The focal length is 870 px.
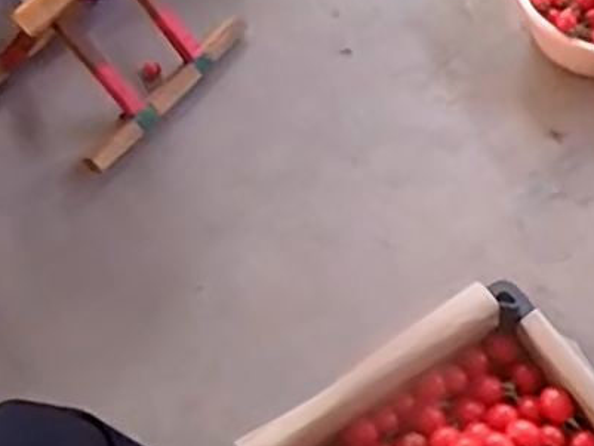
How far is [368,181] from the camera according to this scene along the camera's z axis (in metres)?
1.106

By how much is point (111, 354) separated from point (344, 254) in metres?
0.293

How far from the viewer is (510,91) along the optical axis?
44.79 inches

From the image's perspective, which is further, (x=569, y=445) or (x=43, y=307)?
(x=43, y=307)

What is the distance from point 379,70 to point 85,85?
0.393m

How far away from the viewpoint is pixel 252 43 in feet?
3.892

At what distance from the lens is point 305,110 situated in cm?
114.5

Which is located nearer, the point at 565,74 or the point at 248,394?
the point at 248,394

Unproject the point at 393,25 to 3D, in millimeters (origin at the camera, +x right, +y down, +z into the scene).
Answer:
(137, -280, 1209)

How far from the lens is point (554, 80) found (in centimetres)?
113.9

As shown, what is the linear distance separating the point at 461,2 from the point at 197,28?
392mm

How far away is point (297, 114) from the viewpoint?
1142 mm

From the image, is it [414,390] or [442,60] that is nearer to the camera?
[414,390]

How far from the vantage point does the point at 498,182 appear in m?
1.078

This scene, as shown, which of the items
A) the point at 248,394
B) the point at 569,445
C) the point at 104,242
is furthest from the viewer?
the point at 104,242

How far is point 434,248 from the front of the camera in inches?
41.67

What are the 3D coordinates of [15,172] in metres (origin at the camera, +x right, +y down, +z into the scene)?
(-0.353, -0.066, 1.124)

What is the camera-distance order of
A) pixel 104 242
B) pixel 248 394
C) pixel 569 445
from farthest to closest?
pixel 104 242 → pixel 248 394 → pixel 569 445

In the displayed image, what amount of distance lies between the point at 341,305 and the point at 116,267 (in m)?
0.277

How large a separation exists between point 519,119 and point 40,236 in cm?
62.3

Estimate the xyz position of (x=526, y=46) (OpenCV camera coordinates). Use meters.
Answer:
(0.319, -0.244, 1.169)

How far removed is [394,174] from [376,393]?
482 millimetres

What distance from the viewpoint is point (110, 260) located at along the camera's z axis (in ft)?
3.551
